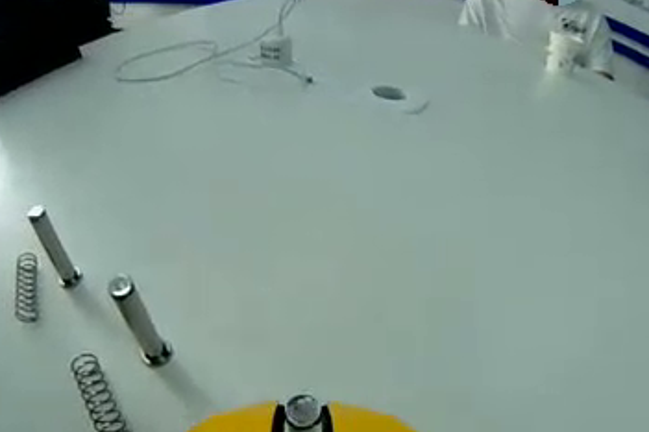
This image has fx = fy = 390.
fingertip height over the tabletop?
The drop is 4.7 centimetres.
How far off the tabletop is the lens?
It's 17.6 centimetres up.
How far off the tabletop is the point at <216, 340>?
It's 0.0 centimetres up.
